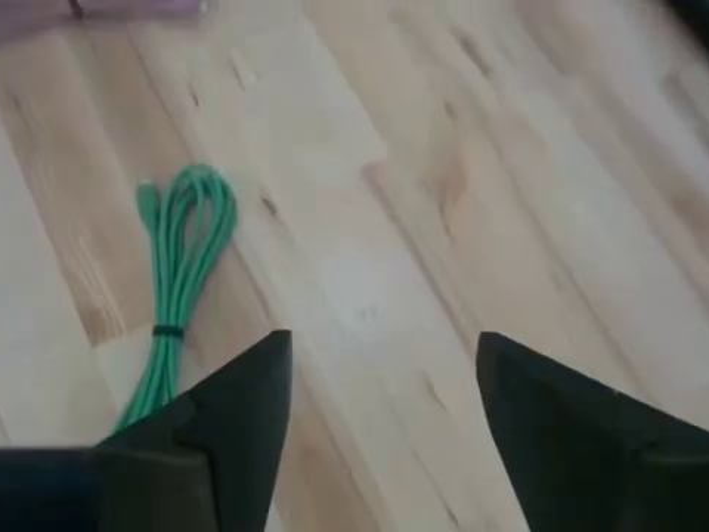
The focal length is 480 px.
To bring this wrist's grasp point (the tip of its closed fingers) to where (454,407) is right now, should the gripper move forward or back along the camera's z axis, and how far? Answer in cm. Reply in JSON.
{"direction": "forward", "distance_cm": 11.8}

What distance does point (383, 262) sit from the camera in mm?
244

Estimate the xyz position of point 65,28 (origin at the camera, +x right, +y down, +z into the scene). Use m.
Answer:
(-0.160, -0.131, 0.260)

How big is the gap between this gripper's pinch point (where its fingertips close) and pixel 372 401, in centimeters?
12.2

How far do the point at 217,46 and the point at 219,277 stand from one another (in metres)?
0.135

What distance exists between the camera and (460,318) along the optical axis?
0.241 meters

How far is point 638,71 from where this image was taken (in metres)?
0.301

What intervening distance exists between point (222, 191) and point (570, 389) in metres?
0.200

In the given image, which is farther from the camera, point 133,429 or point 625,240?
point 625,240

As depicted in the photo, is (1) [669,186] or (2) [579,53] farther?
(2) [579,53]

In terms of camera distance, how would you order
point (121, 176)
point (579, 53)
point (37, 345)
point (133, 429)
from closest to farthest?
point (133, 429) → point (37, 345) → point (121, 176) → point (579, 53)

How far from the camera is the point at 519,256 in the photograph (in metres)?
0.255

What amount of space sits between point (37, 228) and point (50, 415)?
0.089m

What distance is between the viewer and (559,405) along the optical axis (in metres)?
0.074

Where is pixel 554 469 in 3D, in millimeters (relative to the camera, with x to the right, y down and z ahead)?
(31, 32, 76)

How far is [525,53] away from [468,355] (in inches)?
7.40

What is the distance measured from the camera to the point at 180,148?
0.248 meters

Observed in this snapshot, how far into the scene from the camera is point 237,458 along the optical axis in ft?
0.222

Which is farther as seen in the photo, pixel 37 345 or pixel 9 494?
pixel 37 345

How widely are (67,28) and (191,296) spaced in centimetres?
17.1

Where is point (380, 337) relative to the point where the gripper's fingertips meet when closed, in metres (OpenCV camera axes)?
(0.005, 0.016, 0.124)

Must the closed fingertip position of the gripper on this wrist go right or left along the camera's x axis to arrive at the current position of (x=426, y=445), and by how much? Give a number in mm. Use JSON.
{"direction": "right", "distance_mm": 25}

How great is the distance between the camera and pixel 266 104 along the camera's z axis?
26.2 centimetres

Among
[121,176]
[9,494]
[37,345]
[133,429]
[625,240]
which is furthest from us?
[625,240]

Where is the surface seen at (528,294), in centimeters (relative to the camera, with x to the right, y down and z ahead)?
(8.9, 1.5, 24.9)

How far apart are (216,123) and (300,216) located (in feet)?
0.227

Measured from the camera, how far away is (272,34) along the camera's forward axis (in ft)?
0.904
